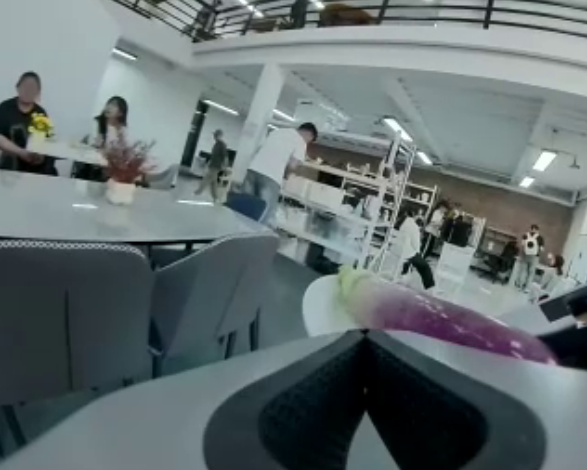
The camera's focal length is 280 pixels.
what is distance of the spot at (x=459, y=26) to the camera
209cm.
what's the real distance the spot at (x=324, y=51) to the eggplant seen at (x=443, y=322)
367cm.
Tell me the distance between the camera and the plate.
22cm.
